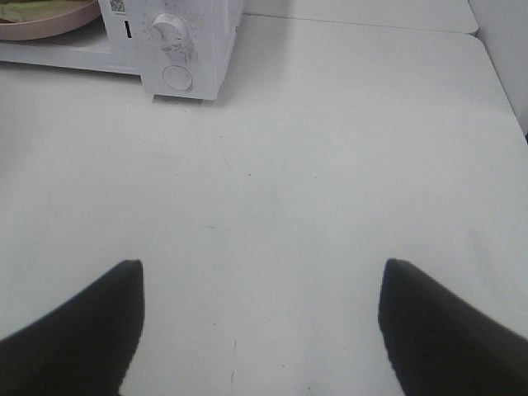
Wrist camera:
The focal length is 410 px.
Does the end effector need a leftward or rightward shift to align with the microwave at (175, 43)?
left
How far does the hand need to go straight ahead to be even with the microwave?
0.367 m
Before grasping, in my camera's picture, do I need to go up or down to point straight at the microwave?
up
